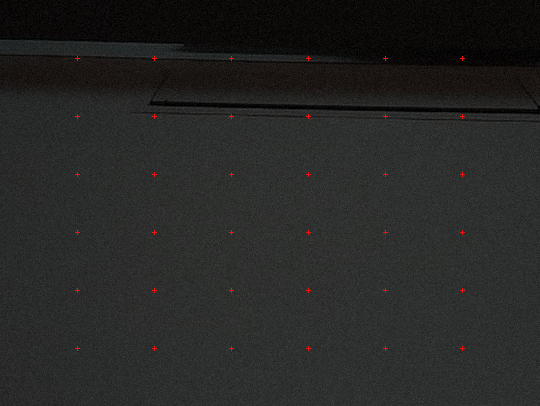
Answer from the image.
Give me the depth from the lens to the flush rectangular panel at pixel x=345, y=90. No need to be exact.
About 63 centimeters

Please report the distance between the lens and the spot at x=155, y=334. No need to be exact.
About 33 centimeters

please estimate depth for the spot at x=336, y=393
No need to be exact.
About 30 centimeters

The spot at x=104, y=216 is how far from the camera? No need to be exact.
About 43 centimeters

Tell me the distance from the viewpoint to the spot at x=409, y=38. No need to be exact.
About 67 centimeters

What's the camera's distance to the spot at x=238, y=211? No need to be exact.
About 44 centimeters

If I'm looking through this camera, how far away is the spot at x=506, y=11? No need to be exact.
About 65 centimeters

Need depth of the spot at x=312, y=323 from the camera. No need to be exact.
About 34 centimeters

